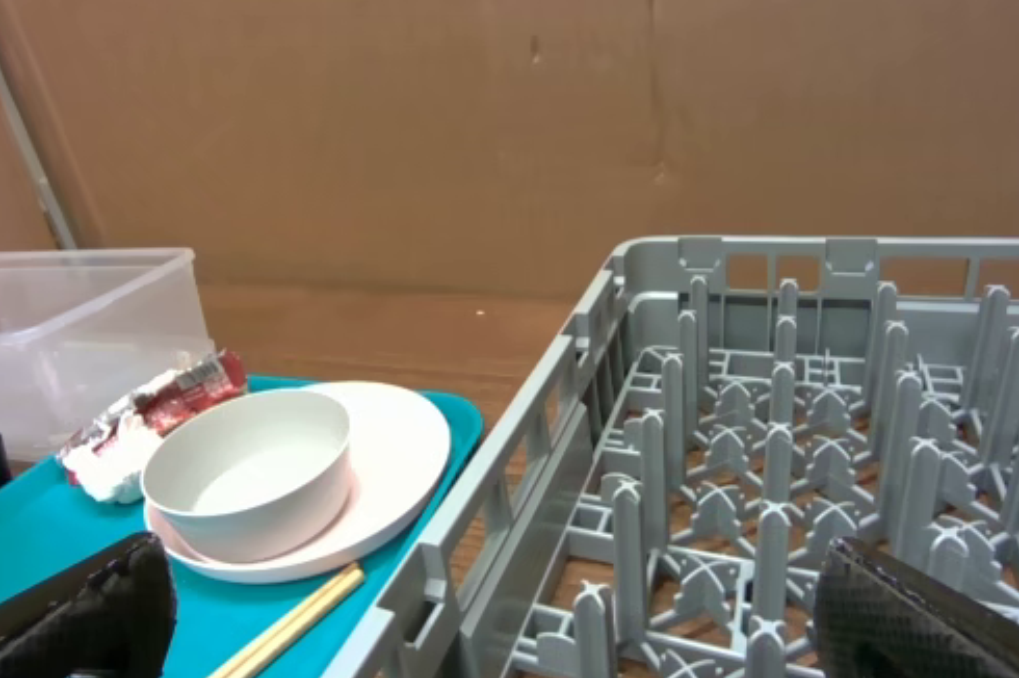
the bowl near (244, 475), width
Around 11.6 centimetres across.

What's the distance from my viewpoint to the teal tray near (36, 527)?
It's about 42.8 centimetres away.

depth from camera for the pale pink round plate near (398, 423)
45.5 centimetres.

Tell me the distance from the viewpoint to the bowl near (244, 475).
43.2 centimetres from the camera.

